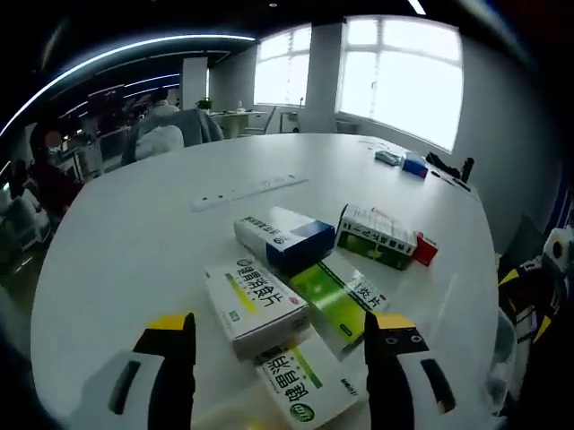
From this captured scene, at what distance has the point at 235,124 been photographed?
279.7cm

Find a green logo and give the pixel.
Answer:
[302, 412]

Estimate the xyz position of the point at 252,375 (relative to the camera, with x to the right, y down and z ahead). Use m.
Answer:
(-0.030, 0.139, 0.134)

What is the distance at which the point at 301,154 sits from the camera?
0.68 metres

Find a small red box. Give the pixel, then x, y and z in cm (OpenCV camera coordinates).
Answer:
(424, 249), at (23.6, 3.8, 25.3)

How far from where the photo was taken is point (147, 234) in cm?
27.6

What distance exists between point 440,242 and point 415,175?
1.782ft

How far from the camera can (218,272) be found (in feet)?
0.60

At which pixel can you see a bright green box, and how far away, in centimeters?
(339, 299), 17.9 centimeters

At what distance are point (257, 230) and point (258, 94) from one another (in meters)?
4.49

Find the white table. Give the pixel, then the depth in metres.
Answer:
(135, 224), 0.294 metres

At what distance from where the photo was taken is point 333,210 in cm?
37.1

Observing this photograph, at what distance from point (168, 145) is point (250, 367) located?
3.313 ft

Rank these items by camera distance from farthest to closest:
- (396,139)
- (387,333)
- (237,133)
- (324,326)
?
(237,133) > (396,139) > (324,326) > (387,333)

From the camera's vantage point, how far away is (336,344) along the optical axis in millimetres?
145

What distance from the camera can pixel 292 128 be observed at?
2610 millimetres

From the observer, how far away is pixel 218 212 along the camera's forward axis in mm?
339

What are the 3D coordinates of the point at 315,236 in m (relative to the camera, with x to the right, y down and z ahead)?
(0.034, 0.011, 0.206)

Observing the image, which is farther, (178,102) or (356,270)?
(178,102)

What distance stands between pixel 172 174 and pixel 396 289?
0.62 metres

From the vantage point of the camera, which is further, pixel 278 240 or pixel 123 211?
pixel 123 211
